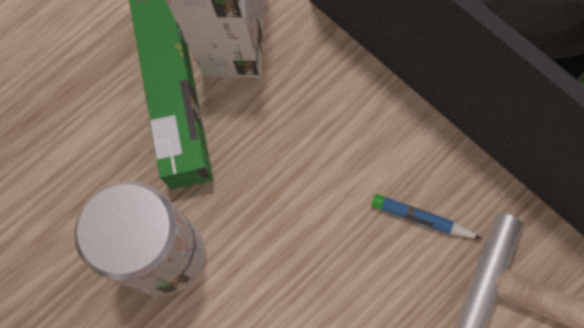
The box seen at (x=169, y=88) and the spot at (x=582, y=325) are 40.7 cm apart.
Between the spot at (x=156, y=293) and the spot at (x=322, y=29), the one closer to the camera is the spot at (x=156, y=293).
The depth of the can seen at (x=139, y=239) is 48.0 cm.
From the lens, the box seen at (x=169, y=88) is about 59.4 cm away.
The depth of the spot at (x=172, y=70) minus the depth of the spot at (x=130, y=242) comes out to 11.8 cm.
